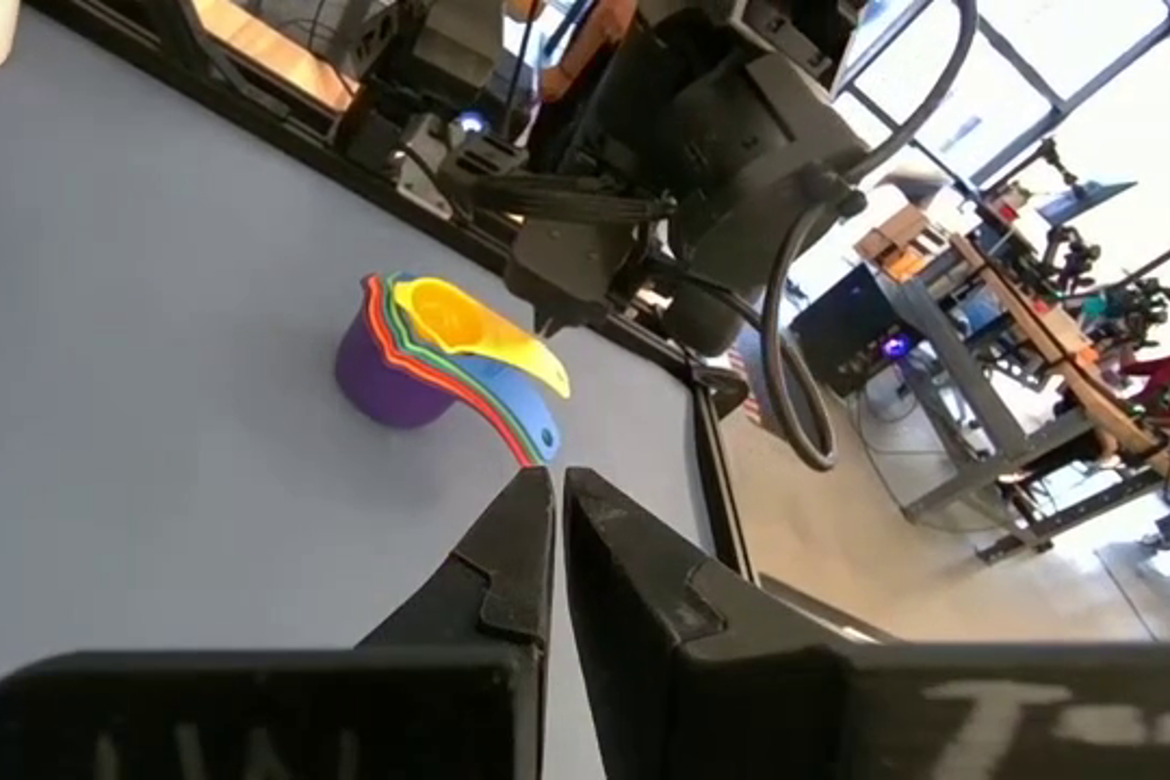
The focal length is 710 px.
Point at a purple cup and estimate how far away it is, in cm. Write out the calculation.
Location: (401, 401)
Opposite edges: (342, 339), (426, 423)
Size in pixels = sqrt((426 - 342)^2 + (423 - 339)^2) = 119 px
Physical size: about 7.1 cm
Depth = focal length * physical size / size in pixels = 710 * 7.1 / 119 = 42.4 cm
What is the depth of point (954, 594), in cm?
279.0
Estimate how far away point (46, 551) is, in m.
0.28
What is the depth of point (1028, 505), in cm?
328.5
